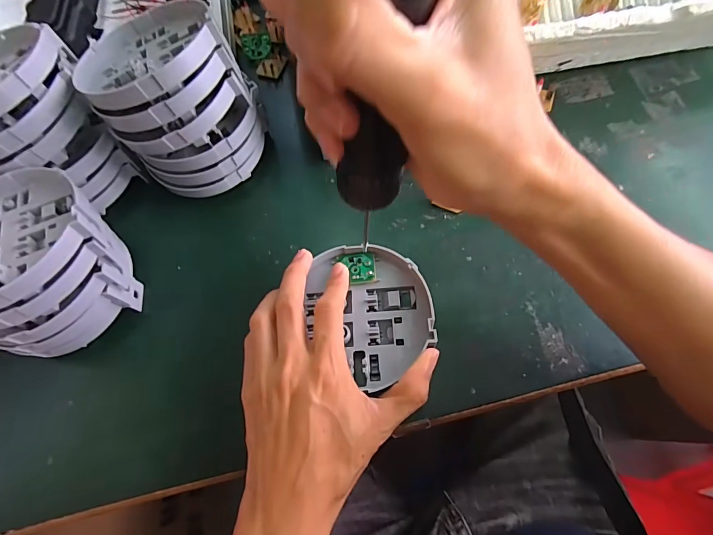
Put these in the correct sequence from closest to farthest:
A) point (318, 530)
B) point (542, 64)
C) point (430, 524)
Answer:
point (318, 530), point (542, 64), point (430, 524)

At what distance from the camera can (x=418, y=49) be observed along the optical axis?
0.11 meters

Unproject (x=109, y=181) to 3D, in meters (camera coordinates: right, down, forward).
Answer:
(-0.203, -0.071, 0.322)

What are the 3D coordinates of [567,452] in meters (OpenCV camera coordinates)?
(0.242, 0.213, 0.451)

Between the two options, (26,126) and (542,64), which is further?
(542,64)

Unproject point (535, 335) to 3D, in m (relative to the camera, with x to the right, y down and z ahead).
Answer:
(0.130, 0.050, 0.285)

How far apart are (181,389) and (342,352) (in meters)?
0.29

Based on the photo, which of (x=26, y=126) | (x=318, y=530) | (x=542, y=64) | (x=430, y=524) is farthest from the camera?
(x=430, y=524)

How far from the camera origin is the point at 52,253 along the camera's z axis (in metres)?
0.23

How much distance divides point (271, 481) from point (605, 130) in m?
0.38

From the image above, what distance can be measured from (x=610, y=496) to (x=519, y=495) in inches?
3.44

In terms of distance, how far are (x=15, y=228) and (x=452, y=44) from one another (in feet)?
0.95

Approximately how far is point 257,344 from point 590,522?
407mm

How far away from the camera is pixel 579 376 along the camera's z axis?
27.2cm

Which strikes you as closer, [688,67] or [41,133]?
[41,133]

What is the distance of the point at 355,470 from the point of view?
23.4 centimetres

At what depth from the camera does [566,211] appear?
15.3 cm

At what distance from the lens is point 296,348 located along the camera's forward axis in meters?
0.24

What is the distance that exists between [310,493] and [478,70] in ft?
0.73

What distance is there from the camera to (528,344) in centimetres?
28.4

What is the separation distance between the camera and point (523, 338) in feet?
0.94

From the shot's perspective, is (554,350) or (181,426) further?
(181,426)

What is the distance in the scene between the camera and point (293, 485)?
0.726 feet
